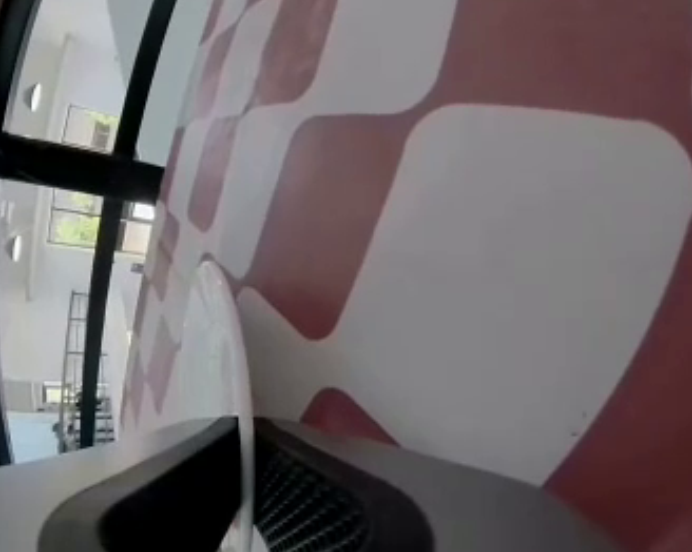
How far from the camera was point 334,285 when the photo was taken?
109 mm

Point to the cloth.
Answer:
[562, 133]

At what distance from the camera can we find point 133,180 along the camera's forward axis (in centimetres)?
34.1

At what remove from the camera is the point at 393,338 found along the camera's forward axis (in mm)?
91

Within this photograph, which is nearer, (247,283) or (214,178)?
(247,283)

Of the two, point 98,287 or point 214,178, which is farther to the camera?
point 98,287

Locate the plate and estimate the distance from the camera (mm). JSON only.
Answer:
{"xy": [214, 344], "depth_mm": 137}

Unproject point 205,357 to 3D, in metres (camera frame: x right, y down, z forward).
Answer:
(-0.065, 0.040, 0.140)

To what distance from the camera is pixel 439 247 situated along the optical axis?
0.084 metres

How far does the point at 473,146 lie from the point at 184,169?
24.8 centimetres

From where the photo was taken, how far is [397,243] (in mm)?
93

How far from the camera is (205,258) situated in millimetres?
192

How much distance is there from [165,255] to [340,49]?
234 mm

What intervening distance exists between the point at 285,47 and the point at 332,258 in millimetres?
122

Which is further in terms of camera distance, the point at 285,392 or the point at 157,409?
the point at 157,409

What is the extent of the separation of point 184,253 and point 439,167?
20.4cm

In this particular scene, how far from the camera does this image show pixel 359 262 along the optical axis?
0.336 feet

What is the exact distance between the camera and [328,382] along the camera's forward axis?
106 mm

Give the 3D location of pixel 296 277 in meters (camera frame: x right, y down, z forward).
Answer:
(-0.019, 0.001, 0.124)
